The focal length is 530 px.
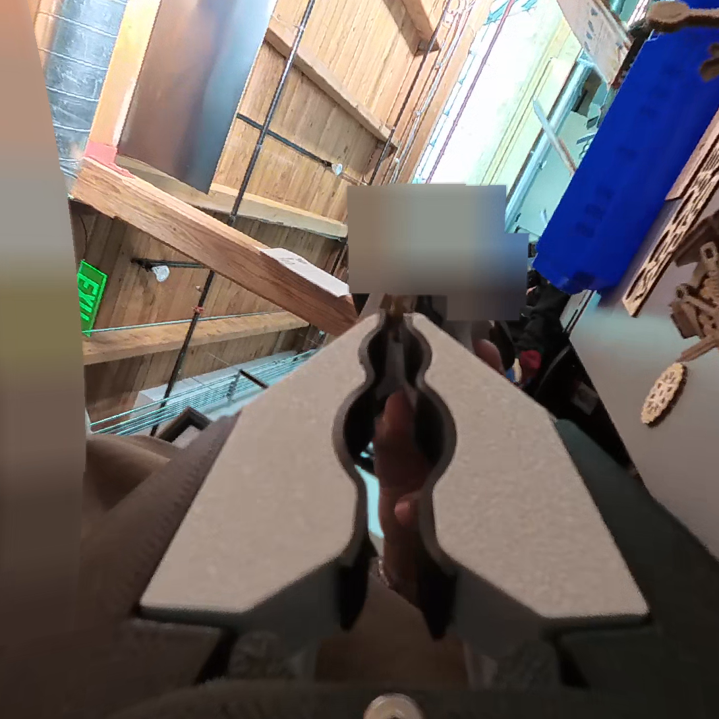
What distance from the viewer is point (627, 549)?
0.225 feet

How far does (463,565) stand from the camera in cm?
6.8

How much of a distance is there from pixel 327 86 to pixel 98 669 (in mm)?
5246

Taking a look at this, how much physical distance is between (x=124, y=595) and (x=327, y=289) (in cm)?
211.7

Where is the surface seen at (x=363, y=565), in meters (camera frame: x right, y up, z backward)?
(0.001, -0.030, -0.076)

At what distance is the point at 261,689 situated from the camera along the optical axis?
54mm

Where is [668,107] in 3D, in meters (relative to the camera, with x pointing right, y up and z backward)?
(0.337, 0.272, -0.555)

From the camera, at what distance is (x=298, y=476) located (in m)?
0.083

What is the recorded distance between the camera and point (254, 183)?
15.956ft

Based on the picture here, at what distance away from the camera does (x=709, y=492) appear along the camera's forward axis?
6.49 inches

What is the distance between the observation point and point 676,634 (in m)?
0.059

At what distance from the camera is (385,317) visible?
12.7cm

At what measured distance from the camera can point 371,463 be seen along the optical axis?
1.029 metres

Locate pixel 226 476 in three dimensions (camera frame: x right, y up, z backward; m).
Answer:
(-0.020, -0.018, -0.084)
